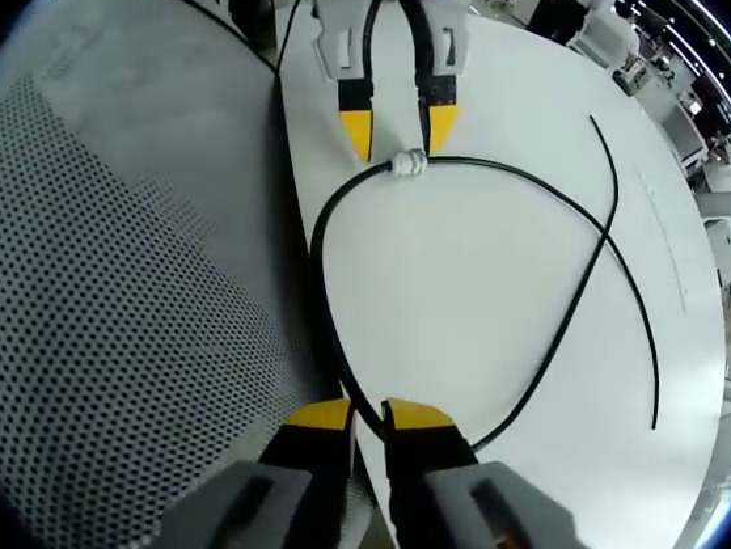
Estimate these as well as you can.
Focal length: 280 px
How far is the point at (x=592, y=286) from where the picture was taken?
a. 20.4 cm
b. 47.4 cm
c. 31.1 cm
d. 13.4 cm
a.
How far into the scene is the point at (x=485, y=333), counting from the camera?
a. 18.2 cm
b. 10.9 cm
a.
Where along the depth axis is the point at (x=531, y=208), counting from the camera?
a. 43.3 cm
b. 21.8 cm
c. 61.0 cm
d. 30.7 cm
b.
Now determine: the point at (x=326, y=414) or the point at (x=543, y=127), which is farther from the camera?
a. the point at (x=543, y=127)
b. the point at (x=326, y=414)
a.
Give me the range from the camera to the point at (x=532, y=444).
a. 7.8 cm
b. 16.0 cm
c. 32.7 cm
b.
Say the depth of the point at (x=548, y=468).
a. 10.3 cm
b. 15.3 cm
b.
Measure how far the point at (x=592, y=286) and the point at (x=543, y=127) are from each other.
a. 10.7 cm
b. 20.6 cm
b.
